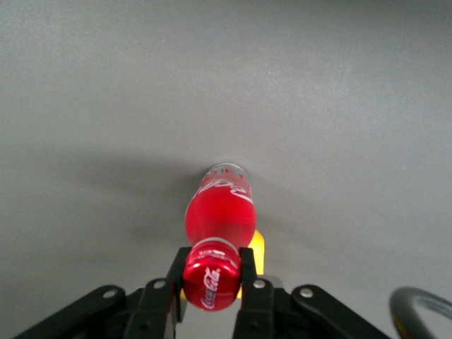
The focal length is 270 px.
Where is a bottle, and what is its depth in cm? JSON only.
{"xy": [220, 215], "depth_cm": 16.0}
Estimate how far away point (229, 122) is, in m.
0.28
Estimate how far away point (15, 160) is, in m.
0.29
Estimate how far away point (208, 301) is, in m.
0.12
